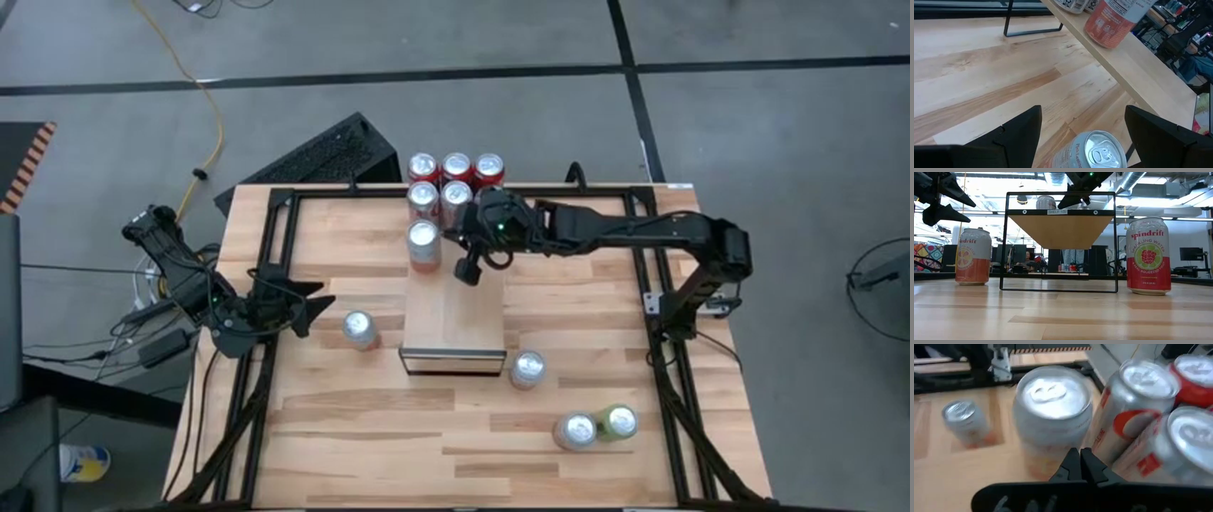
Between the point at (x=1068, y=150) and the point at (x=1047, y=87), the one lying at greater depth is the point at (x=1047, y=87).
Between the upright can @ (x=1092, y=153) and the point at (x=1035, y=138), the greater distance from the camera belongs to the upright can @ (x=1092, y=153).
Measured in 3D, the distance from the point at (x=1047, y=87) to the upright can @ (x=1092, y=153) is 22.0 cm.
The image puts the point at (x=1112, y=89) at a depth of 47.3 cm.
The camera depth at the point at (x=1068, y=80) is 41.0 cm.
